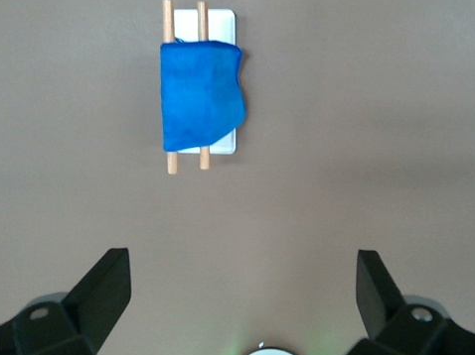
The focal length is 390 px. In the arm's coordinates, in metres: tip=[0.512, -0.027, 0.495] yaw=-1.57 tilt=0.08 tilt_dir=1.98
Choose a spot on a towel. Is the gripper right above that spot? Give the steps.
Towel: at (200, 93)
Going straight down, the gripper lands at: (283, 129)
Error right in the image ≈ -0.111 m
Error up in the image ≈ 0.067 m
Image right, in the arm's axes = (cos(yaw), sin(yaw)) = (cos(-1.57), sin(-1.57)) = (0.001, -1.000)
Image up, in the arm's axes = (-sin(yaw), cos(yaw)) = (1.000, 0.001)
Move = error right · image right + error up · image up = -0.111 · (0.001, -1.000) + 0.067 · (1.000, 0.001) = (0.067, 0.111) m
Goal = tip + move = (0.512, -0.027) + (0.067, 0.111) = (0.579, 0.084) m
Distance to move = √(0.067² + 0.111²) = 0.130 m
Lined up (within 0.02 m)? 0.130 ≥ 0.02, so no
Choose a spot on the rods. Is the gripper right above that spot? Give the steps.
Rods: at (172, 162)
Going straight down, the gripper lands at: (283, 129)
Error right in the image ≈ -0.154 m
Error up in the image ≈ -0.029 m
Image right, in the arm's axes = (cos(yaw), sin(yaw)) = (cos(-1.57), sin(-1.57)) = (0.001, -1.000)
Image up, in the arm's axes = (-sin(yaw), cos(yaw)) = (1.000, 0.001)
Move = error right · image right + error up · image up = -0.154 · (0.001, -1.000) + (-0.029) · (1.000, 0.001) = (-0.029, 0.154) m
Goal = tip + move = (0.512, -0.027) + (-0.029, 0.154) = (0.483, 0.127) m
Distance to move = √((-0.029)² + 0.154²) = 0.157 m
Lined up (within 0.02 m)? 0.157 ≥ 0.02, so no
